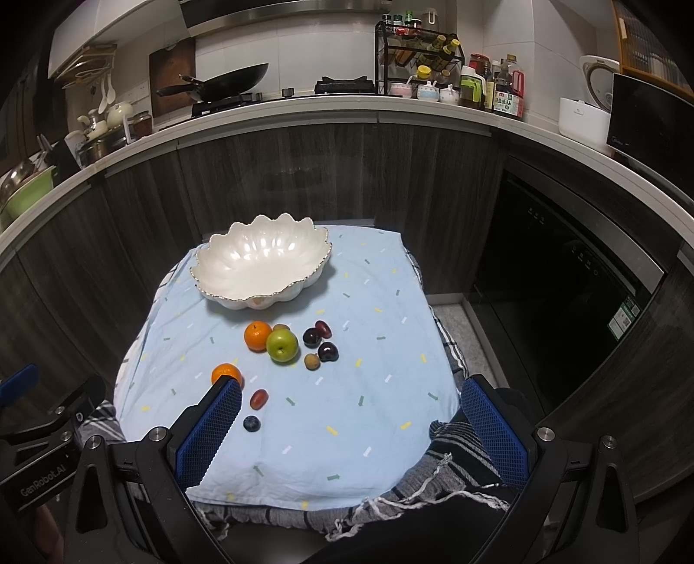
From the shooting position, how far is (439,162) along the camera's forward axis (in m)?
0.692

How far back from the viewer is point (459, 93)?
2.377 ft

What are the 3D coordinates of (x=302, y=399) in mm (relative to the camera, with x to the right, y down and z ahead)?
(-65, 134, 336)

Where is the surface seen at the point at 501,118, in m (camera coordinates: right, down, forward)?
(0.436, -0.524, 0.553)

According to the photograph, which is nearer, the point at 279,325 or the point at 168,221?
the point at 279,325

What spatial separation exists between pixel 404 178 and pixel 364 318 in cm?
49.9

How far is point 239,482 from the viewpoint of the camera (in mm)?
247

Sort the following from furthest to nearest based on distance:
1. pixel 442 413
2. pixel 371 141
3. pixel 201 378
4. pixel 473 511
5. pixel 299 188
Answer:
pixel 299 188
pixel 371 141
pixel 201 378
pixel 442 413
pixel 473 511

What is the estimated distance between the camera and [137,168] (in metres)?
0.575

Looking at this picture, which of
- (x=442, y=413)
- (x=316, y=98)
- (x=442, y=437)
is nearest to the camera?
(x=442, y=437)

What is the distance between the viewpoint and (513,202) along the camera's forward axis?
65.0cm

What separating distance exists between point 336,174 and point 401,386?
60.6cm

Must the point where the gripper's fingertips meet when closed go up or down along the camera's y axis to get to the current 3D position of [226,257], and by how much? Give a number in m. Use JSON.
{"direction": "up", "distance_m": 0.127}

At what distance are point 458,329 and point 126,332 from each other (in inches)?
53.09

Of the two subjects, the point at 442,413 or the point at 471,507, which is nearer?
the point at 471,507

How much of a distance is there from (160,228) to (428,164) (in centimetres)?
91.0

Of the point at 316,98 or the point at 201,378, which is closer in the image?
the point at 201,378

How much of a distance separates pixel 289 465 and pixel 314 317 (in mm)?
248

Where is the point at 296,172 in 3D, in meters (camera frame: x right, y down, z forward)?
(-0.154, -0.359, 0.691)

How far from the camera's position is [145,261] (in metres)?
0.819

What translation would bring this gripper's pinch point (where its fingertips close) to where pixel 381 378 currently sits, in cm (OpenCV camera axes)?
(4.1, 7.3, 23.0)

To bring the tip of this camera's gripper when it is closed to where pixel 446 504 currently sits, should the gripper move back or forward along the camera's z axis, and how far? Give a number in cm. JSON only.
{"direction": "forward", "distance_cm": 4.8}

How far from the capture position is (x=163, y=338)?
40.2cm

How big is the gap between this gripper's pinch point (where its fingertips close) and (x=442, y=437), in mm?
202

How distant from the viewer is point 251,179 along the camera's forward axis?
0.688m

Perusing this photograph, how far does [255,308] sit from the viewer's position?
425mm

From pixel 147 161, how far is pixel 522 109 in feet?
3.929
